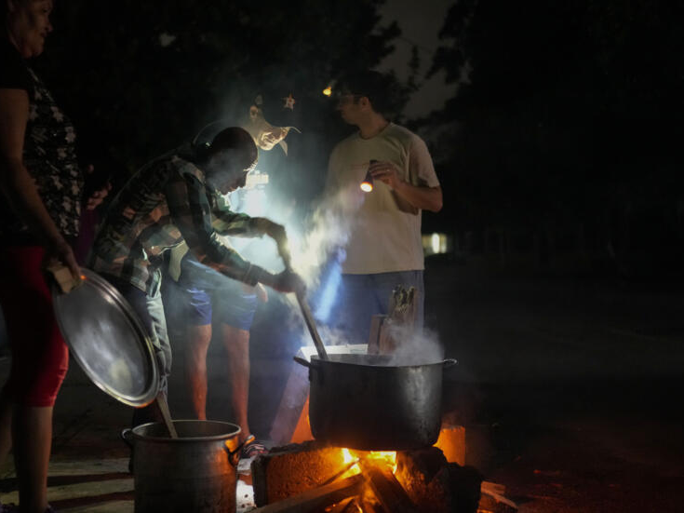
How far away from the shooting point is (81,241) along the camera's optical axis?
9684 millimetres

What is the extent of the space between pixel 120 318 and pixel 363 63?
16.8 m

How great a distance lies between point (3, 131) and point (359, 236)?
8.68 ft

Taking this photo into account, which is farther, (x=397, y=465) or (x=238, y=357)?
(x=238, y=357)

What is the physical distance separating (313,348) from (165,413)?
1280mm

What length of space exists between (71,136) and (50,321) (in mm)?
747

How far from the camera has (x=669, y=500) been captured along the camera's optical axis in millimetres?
4168

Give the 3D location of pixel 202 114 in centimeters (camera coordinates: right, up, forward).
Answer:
(-242, 247, 1355)

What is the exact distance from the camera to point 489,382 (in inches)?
323

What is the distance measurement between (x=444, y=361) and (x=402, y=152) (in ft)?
5.56

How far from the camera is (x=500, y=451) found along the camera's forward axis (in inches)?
203

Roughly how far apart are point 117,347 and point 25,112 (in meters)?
0.99

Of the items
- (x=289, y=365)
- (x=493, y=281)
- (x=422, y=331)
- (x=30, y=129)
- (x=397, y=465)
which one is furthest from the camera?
(x=493, y=281)

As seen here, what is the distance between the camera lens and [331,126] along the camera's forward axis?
16.6 meters

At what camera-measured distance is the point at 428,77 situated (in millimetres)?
25789

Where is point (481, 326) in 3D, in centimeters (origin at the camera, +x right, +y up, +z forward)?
(256, -128, 1460)

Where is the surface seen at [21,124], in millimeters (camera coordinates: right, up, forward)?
(-1111, 459, 2686)

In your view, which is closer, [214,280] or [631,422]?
[214,280]

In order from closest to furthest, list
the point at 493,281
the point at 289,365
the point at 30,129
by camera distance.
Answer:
the point at 30,129, the point at 289,365, the point at 493,281

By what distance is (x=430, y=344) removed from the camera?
4227 mm

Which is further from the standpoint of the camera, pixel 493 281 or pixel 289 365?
pixel 493 281

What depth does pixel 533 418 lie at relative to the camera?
637cm

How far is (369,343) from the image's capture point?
169 inches
